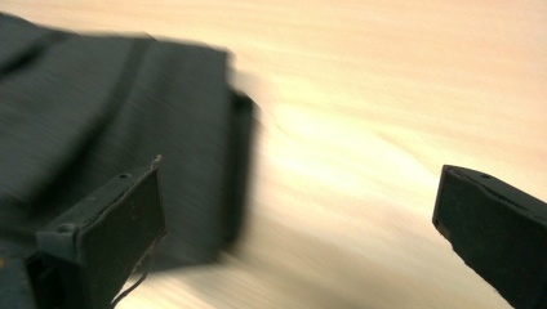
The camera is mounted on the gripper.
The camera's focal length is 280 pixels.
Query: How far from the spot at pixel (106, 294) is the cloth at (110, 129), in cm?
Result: 14.2cm
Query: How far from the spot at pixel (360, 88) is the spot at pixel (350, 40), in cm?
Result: 4.9cm
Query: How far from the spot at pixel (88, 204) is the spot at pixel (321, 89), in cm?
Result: 15.8cm
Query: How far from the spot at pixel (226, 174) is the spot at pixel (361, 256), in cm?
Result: 8.3cm
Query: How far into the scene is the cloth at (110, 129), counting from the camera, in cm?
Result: 17.6cm
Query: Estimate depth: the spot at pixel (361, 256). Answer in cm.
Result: 13.4cm
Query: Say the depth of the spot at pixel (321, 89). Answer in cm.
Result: 19.0cm
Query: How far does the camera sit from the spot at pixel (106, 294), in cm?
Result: 6.0cm
